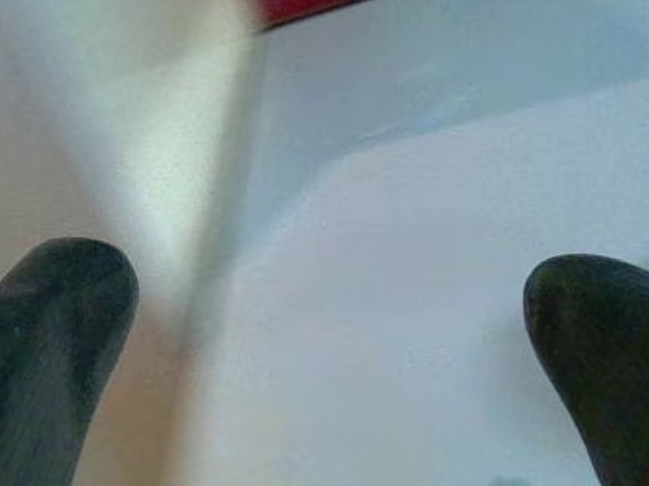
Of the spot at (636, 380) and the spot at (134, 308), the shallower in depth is the spot at (636, 380).
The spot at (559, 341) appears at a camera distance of 0.099 m.
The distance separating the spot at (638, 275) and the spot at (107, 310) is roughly 0.071 m.
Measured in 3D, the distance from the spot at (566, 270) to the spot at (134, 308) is 0.065 m.
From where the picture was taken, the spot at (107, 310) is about 0.091 m away.
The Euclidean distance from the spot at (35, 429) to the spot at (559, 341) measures 0.071 m.
